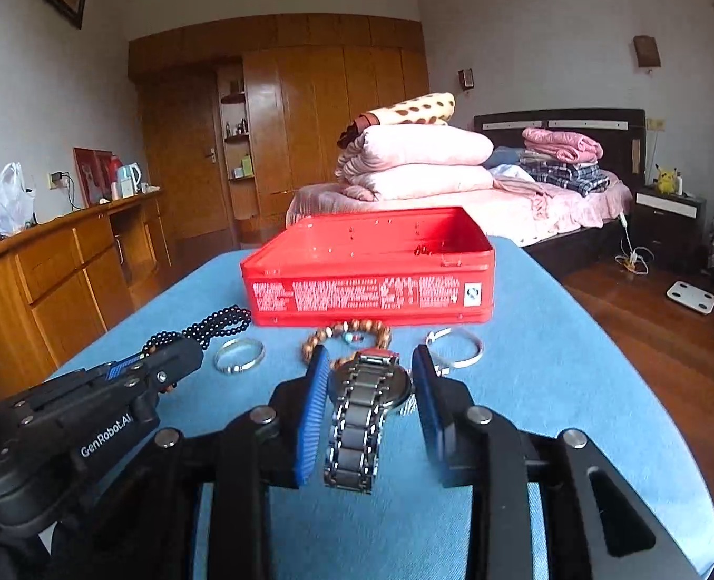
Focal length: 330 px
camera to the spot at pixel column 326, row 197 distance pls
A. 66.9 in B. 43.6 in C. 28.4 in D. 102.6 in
A. 66.9 in
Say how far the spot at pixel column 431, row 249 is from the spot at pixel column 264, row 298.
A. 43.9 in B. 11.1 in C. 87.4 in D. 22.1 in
B. 11.1 in
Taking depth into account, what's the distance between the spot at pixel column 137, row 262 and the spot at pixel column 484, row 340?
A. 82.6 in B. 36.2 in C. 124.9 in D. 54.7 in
A. 82.6 in
